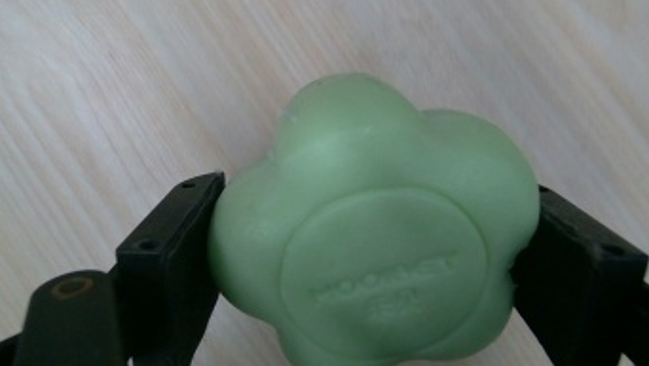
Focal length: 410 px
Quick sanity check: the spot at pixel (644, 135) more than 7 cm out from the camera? yes
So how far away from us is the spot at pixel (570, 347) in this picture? 7.1 cm
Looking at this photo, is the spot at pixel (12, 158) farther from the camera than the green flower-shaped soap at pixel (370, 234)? yes
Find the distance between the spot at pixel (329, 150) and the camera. 6.6 cm
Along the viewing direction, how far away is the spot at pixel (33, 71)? 12.6 cm
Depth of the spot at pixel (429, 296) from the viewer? 7.3 cm
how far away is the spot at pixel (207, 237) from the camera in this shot 8.2 cm
